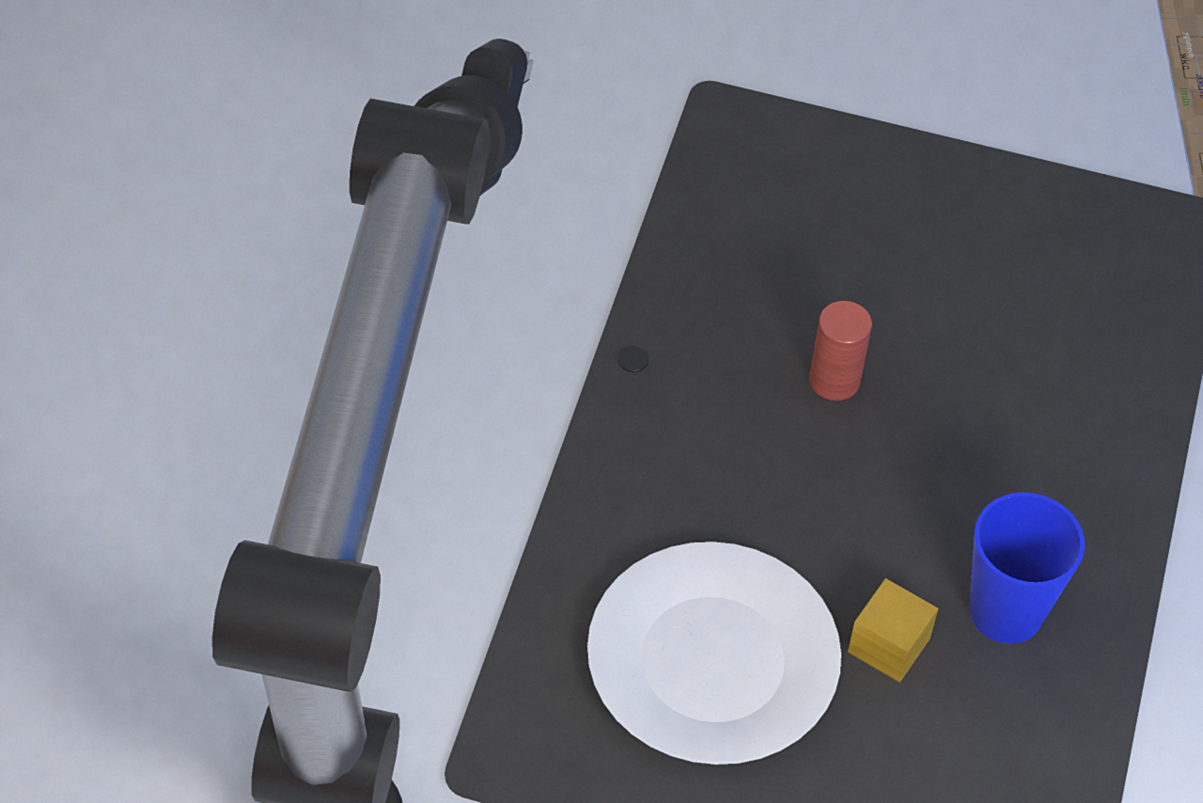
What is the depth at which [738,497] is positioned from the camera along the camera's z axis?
6.046 ft

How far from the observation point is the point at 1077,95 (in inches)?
81.89

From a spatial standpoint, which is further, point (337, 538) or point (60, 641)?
point (60, 641)

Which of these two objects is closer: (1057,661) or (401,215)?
(401,215)

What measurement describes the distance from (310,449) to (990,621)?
0.542m

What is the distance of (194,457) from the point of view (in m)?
1.849

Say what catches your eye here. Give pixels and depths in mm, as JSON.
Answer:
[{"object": "cylinder", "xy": [840, 350], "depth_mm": 1843}, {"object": "cup", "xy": [1023, 553], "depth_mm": 1782}]

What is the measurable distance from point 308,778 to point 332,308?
0.484 meters

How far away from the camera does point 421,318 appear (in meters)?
1.562

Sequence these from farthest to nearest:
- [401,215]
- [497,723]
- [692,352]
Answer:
[692,352]
[497,723]
[401,215]

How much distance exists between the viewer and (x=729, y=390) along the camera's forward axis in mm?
1896

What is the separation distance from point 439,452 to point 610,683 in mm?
231

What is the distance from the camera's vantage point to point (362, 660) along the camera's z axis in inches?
55.84

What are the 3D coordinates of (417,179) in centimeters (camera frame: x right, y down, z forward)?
(-11.5, -13.9, 161.1)

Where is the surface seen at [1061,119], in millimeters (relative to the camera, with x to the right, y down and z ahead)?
(369, -226, 2064)

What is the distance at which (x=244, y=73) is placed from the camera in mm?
2062

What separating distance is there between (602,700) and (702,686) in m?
0.072

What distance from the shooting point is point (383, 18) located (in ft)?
6.895
